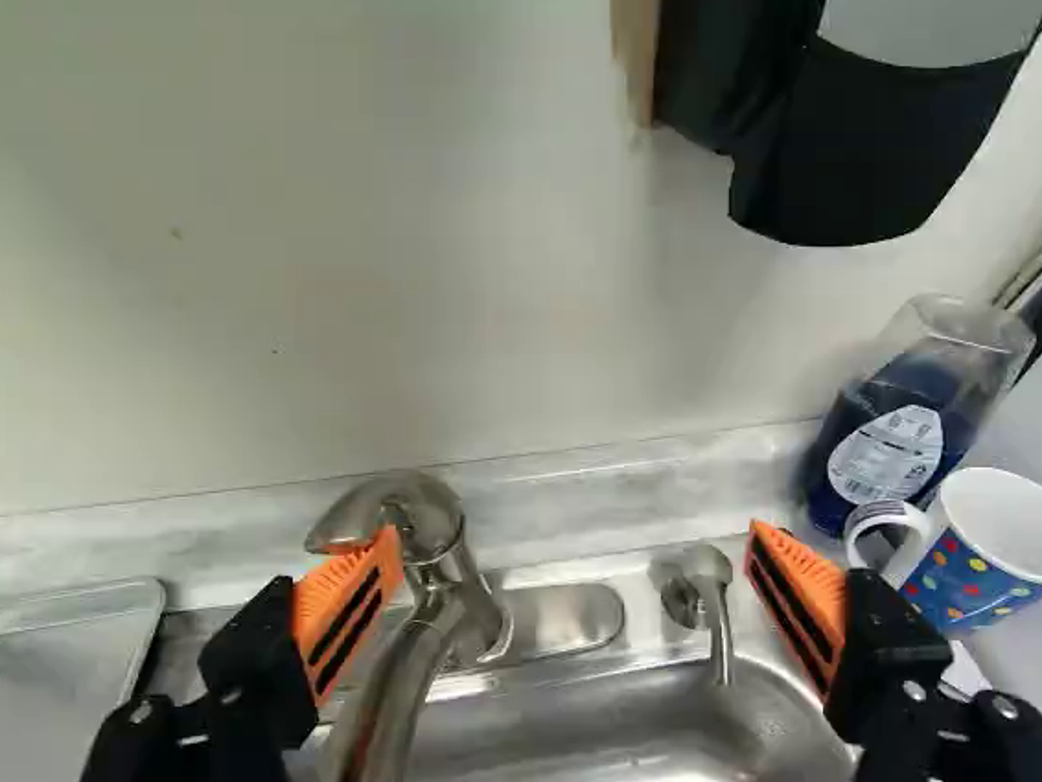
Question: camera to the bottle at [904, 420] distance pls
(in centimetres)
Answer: 30.0 centimetres

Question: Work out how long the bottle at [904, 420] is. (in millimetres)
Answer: 208 millimetres

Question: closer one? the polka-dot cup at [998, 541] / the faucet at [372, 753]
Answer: The faucet

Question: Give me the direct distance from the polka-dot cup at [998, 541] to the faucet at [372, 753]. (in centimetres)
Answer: 36.3 centimetres

